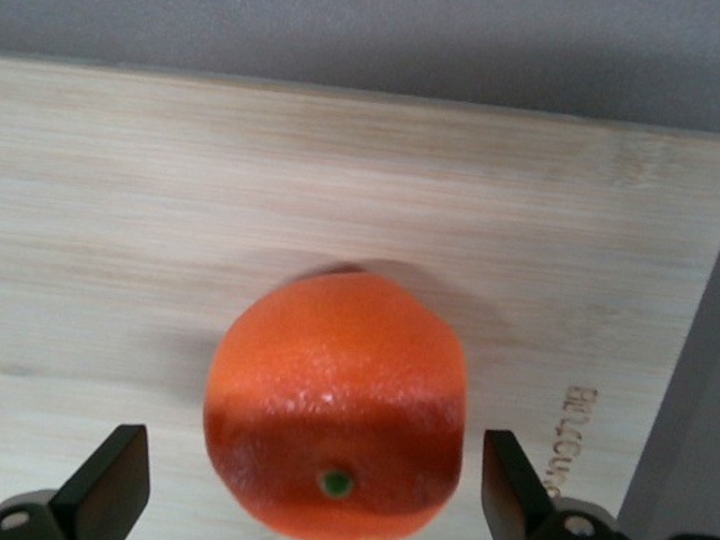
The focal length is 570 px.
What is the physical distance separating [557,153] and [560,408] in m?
0.088

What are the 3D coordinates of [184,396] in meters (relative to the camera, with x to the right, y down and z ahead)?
(-0.062, 0.044, 0.200)

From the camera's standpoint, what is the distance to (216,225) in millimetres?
173

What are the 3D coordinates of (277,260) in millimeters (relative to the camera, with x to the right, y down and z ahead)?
(-26, -3, 177)

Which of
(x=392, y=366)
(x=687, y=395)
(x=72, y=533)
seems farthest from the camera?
(x=687, y=395)

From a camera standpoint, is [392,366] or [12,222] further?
[12,222]

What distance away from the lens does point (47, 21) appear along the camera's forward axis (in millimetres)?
162

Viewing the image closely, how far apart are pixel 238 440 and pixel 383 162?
84 millimetres

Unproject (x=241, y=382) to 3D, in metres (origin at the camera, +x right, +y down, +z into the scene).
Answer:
(-0.030, 0.028, 0.142)

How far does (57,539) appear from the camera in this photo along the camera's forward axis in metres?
0.099

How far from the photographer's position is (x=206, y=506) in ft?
0.728

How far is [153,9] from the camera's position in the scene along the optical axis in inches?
6.29

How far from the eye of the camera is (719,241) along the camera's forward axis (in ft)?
0.550

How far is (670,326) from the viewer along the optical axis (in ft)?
0.589

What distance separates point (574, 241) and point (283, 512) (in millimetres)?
111

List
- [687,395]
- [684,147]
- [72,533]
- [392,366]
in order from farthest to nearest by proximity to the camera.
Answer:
[687,395] > [684,147] > [392,366] > [72,533]

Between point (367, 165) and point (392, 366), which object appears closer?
point (392, 366)

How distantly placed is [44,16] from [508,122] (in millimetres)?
138

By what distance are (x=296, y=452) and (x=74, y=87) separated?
0.118 metres

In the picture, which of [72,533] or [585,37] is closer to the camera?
[72,533]

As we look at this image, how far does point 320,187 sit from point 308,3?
0.170ft

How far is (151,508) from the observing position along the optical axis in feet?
0.734

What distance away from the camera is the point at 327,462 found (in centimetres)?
13.5
